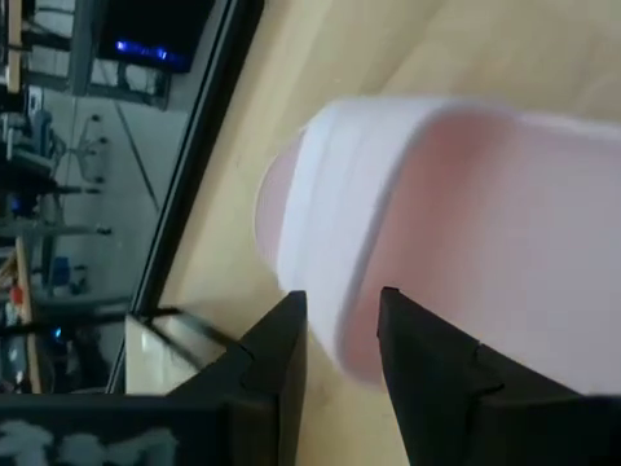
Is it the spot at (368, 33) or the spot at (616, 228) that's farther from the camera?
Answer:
The spot at (368, 33)
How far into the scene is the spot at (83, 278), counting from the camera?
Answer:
416.7cm
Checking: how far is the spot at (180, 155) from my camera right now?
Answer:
34.7cm
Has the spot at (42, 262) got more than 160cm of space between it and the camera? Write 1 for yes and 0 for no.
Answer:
1
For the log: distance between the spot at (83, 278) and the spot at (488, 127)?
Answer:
468.5cm
